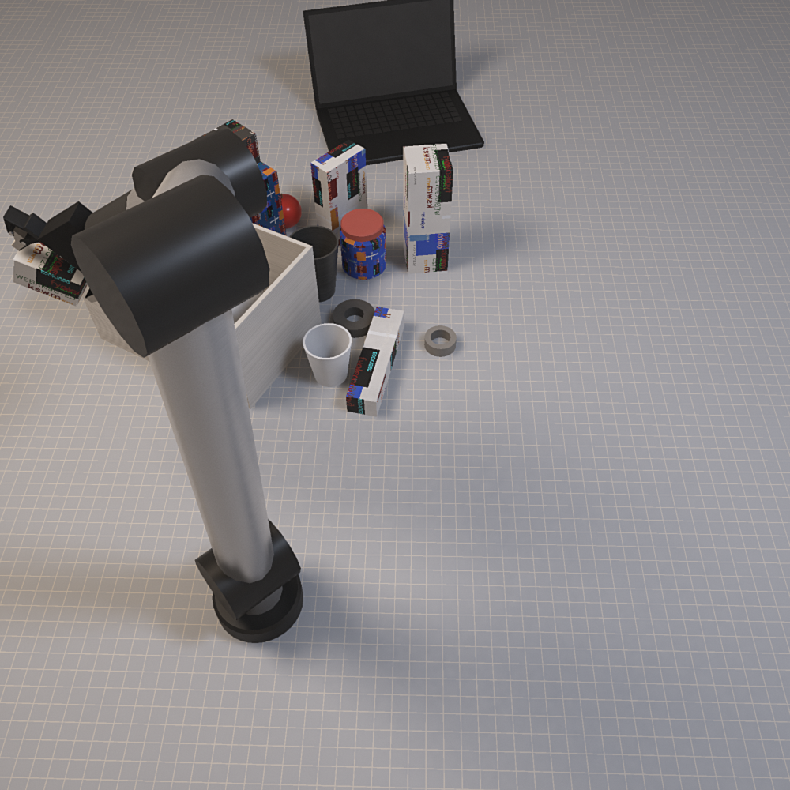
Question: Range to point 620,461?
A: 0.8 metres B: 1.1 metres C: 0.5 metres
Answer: B

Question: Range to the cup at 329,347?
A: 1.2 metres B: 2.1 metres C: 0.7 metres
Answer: A

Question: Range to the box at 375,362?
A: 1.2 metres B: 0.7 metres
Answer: A

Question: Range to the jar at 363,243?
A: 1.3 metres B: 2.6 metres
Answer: A

